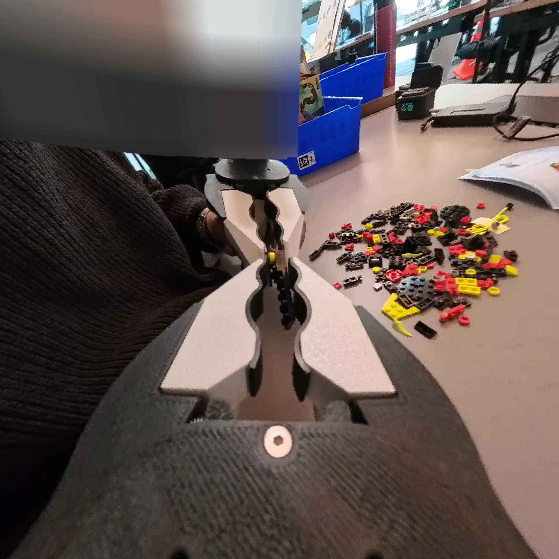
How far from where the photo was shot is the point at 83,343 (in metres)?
0.166

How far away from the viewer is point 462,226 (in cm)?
28.0

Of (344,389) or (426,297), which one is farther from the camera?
(426,297)

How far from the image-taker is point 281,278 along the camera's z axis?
0.140 metres

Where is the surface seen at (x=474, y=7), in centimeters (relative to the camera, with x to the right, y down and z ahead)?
(128.9, -180.1, 155.1)

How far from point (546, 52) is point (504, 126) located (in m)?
2.877

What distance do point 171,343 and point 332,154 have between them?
585 millimetres

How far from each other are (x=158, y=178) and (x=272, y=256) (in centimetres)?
117.1

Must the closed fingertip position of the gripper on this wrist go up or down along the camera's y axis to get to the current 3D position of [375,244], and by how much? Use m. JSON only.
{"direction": "up", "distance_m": 0.032}

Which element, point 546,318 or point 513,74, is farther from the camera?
point 513,74

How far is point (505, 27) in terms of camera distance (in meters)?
1.489

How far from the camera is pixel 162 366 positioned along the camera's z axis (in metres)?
0.070

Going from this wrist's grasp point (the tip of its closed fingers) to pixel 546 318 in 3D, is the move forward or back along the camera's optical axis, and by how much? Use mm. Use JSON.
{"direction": "forward", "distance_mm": 35}

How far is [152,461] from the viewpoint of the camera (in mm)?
47

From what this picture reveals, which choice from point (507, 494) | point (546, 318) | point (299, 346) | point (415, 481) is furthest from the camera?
point (546, 318)

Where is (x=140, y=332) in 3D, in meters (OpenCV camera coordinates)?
(-0.117, 0.045, 0.197)

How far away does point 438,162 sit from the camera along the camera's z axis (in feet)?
1.350

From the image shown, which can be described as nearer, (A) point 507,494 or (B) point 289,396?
(A) point 507,494

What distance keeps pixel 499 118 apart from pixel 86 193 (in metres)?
0.649

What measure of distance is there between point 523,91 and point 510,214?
481 millimetres

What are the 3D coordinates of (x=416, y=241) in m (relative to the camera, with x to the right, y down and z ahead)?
(0.160, -0.044, 0.274)

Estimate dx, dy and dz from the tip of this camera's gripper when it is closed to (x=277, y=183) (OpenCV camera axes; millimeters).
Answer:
(-2, -77, 71)

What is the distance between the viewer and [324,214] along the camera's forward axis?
1.335 feet

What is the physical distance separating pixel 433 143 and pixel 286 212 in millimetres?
463

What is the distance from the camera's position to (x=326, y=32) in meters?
1.030

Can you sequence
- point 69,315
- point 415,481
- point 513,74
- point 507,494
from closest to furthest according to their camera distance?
point 415,481
point 507,494
point 69,315
point 513,74

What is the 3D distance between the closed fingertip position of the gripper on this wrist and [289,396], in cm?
13.0
